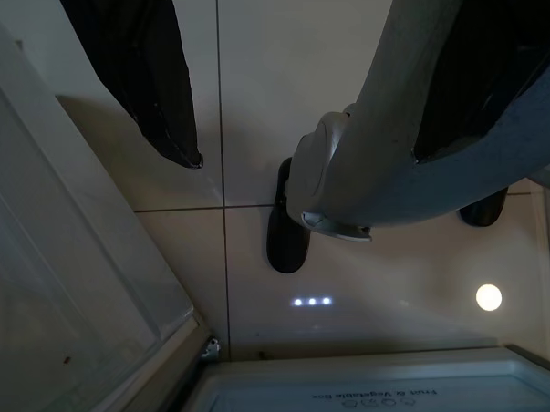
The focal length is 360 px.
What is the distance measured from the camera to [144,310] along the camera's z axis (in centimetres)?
20.1

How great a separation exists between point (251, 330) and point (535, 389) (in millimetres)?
405

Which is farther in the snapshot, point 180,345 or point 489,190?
point 180,345

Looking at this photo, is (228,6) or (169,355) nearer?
(169,355)

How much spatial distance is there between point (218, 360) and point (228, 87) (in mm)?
449

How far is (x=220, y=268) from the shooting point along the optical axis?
60.0cm

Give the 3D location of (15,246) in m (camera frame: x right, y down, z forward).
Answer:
(-0.203, 0.032, 0.279)

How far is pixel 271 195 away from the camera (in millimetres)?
610

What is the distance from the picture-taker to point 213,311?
0.594m

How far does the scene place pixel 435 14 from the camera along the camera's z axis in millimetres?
93

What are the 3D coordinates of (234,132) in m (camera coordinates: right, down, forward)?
(-0.068, -0.123, 0.614)

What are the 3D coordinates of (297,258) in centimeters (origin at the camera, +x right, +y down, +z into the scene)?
(3.7, 8.6, 58.7)

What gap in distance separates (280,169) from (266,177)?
0.096ft

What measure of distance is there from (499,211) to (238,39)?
526 millimetres

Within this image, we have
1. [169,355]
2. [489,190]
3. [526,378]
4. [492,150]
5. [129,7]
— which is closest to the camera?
[129,7]

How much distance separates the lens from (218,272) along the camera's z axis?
599 millimetres

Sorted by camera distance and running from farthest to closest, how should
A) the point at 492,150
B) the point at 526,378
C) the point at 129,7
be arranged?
the point at 526,378
the point at 492,150
the point at 129,7

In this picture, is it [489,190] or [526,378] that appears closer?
[489,190]

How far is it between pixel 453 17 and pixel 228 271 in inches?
21.60

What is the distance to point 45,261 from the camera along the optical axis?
27.6 centimetres

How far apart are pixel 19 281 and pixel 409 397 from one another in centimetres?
45.4

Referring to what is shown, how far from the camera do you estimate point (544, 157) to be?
0.414 feet

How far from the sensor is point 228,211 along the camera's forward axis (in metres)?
0.607
